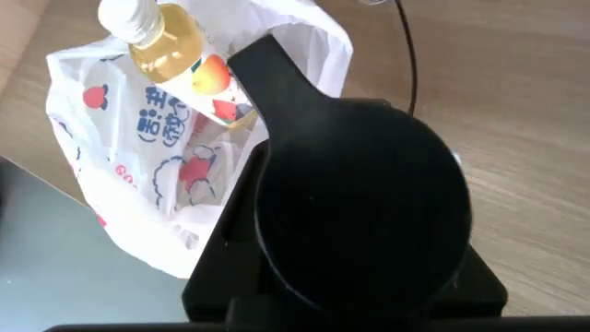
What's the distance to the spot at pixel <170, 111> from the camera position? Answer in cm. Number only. 37.0
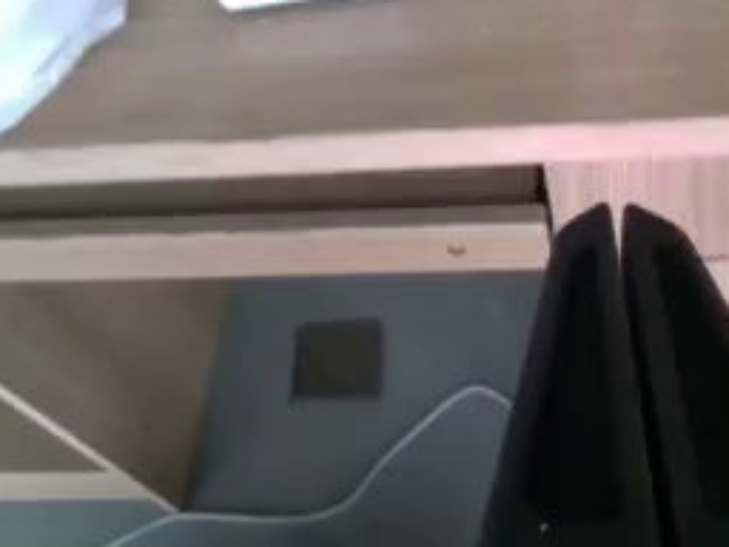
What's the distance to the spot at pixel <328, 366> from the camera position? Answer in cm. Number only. 118.9
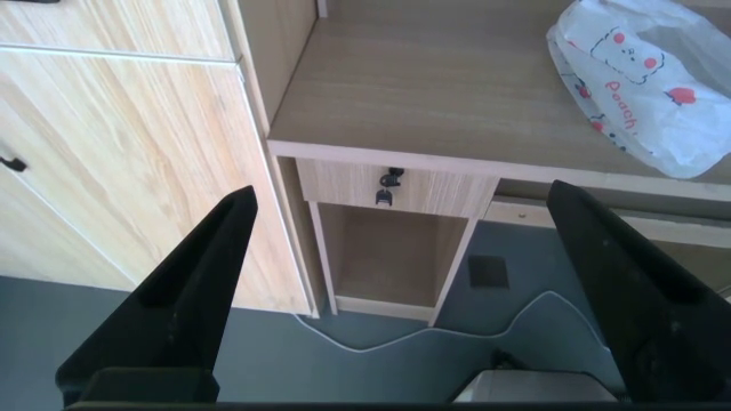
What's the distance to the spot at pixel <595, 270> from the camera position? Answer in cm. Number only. 10.3
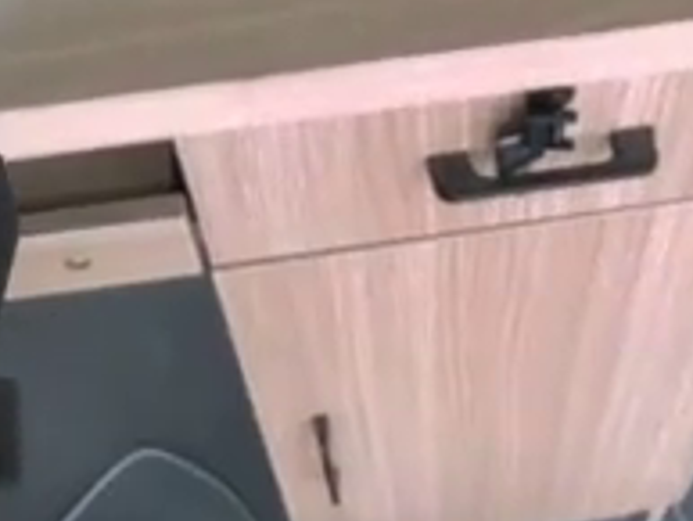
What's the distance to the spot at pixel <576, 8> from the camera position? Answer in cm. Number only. 46.5
